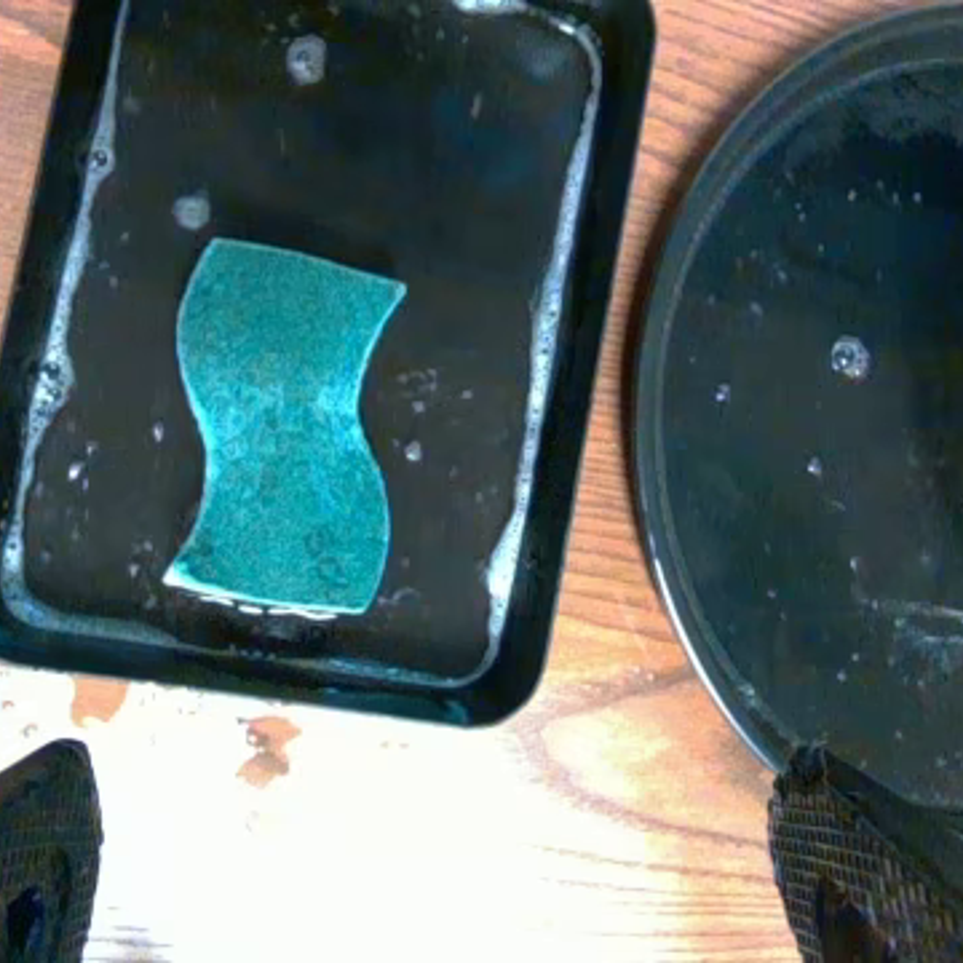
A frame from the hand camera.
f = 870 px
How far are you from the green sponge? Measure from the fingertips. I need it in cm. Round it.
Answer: about 22 centimeters
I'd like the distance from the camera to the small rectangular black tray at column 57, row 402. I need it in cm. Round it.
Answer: about 29 centimeters
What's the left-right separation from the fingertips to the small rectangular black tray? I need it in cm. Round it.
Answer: left: 13 centimeters
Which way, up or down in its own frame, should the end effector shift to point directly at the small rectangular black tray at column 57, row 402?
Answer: down
